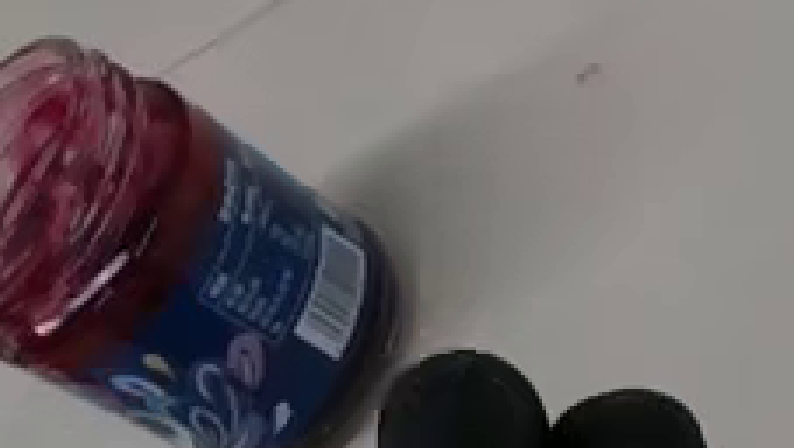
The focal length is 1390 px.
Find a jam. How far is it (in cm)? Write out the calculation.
Pixel: (96, 229)
Edges: (69, 384), (240, 142)
Size in pixels = sqrt((240 - 69)**2 + (384 - 142)**2) = 296 px
Actual size ~ 5.3 cm
Distance from the camera = focal length * actual size / size in pixels = 1390 * 5.3 / 296 = 24.9 cm
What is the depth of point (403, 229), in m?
0.285
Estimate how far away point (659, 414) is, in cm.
9.3
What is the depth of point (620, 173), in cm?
25.0
